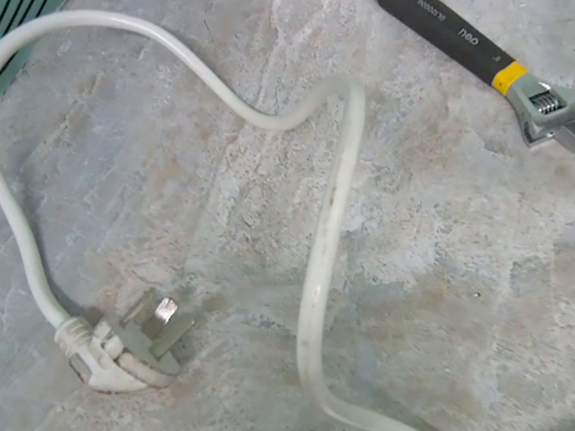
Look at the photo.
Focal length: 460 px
Input: So how far away from us is point x=290, y=245 in this picture? Roughly is fine.
Output: approx. 8 in
Input: What distance separates point x=453, y=83 from the camera? Roughly is fine.
Output: approx. 9 in
Input: What's the z-distance of point x=345, y=246 from the camera? Roughly is fine.
Output: approx. 8 in
Input: Would you say point x=174, y=118 or point x=119, y=253 is farther from the camera?
Output: point x=174, y=118
